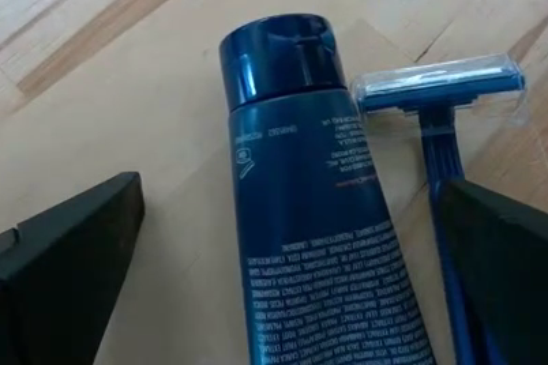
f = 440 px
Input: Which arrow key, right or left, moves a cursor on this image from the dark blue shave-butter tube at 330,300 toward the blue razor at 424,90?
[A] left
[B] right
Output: [B]
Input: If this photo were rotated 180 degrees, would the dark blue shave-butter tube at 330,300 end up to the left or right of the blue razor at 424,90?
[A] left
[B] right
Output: [B]
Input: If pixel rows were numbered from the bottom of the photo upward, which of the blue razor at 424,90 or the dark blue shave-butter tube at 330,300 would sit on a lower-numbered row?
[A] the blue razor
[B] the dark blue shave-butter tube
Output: [B]
